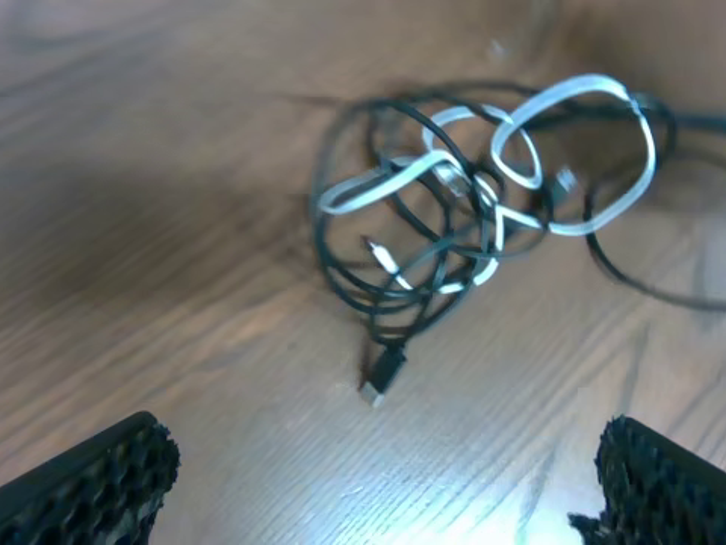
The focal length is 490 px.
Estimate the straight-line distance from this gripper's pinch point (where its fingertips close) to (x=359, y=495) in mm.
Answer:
213

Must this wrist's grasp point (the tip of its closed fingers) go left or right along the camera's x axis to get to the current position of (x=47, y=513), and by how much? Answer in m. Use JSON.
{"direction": "left", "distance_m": 0.045}

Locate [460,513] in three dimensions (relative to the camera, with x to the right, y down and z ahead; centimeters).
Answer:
(5.9, 14.5, 29.1)

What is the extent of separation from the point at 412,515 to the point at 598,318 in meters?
0.183

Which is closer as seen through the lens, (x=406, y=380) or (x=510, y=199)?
(x=406, y=380)

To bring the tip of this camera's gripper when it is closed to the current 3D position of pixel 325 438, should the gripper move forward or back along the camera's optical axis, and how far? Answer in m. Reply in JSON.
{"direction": "forward", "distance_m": 0.196}

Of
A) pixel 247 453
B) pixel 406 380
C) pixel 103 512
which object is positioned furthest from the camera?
pixel 406 380

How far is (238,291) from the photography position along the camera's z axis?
0.999 feet

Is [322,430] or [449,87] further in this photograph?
[449,87]

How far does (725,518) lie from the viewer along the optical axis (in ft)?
0.200

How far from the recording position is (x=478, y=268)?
0.329 m

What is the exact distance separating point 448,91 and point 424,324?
0.581 ft

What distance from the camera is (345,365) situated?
30.3cm

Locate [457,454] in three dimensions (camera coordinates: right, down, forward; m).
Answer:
(0.059, 0.113, 0.300)

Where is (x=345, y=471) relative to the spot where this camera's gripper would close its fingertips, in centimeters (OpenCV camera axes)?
(-1.4, 8.3, 19.3)

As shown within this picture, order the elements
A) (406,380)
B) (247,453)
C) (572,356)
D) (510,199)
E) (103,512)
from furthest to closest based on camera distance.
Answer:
(510,199)
(572,356)
(406,380)
(247,453)
(103,512)

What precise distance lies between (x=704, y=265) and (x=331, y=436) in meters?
0.307

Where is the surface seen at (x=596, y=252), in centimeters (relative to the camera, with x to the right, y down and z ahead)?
(17.1, -1.5, 34.9)

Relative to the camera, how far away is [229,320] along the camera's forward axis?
300 millimetres

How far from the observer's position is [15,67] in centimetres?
31.8

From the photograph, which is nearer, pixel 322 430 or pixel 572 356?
pixel 322 430

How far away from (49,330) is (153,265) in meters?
0.065

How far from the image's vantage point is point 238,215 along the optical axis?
31.6 centimetres

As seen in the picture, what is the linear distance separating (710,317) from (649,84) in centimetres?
19.9

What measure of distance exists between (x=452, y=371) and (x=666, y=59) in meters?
0.336

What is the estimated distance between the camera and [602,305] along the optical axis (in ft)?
1.115

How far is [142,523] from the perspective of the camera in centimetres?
9.1
